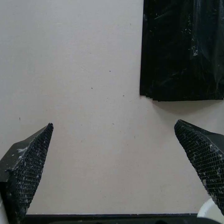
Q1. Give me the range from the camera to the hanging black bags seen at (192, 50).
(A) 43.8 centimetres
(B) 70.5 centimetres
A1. (A)

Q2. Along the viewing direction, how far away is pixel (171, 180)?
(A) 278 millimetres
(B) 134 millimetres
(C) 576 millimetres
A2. (C)

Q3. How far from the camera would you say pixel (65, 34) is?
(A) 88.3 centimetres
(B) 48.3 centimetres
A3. (B)

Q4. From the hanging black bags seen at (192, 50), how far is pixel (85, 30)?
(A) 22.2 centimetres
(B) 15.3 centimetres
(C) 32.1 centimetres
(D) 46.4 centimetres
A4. (C)

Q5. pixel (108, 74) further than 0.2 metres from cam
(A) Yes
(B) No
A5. (A)

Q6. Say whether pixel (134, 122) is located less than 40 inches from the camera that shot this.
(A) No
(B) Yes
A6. (B)

